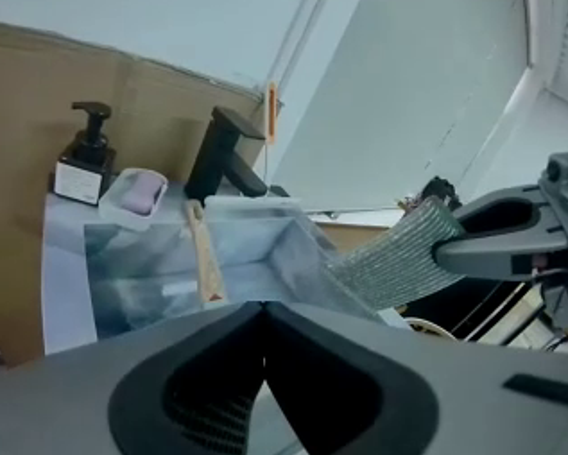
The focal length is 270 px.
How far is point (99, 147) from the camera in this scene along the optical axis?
30.4 centimetres

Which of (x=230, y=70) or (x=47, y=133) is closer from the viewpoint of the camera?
(x=47, y=133)

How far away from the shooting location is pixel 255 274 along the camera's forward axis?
613 millimetres

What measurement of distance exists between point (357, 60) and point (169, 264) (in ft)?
3.195

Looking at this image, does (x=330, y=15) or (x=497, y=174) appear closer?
(x=330, y=15)

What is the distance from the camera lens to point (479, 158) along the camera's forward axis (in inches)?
129.37

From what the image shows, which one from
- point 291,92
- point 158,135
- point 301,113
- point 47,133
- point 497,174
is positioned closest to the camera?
point 47,133

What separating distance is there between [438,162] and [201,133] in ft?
7.654

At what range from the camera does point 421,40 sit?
1.030 metres

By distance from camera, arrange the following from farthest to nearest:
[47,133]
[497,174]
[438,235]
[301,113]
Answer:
[497,174] > [301,113] > [47,133] > [438,235]

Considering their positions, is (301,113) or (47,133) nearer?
(47,133)

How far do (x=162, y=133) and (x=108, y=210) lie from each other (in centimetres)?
17.9

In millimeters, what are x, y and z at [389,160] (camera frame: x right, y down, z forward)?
(654, -393, 1580)

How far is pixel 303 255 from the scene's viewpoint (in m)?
0.590

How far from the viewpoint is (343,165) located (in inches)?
52.14

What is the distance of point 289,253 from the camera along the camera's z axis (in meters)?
0.619

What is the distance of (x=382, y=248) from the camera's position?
230 millimetres

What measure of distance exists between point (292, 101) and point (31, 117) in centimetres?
50.9

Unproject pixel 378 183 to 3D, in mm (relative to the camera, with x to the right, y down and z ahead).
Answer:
(614, -268, 1696)

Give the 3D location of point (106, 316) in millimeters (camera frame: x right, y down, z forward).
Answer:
(-269, 148, 372)

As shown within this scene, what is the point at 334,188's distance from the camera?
1424 mm

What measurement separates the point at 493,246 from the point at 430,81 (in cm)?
155.0

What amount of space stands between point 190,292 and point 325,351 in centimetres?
45.2
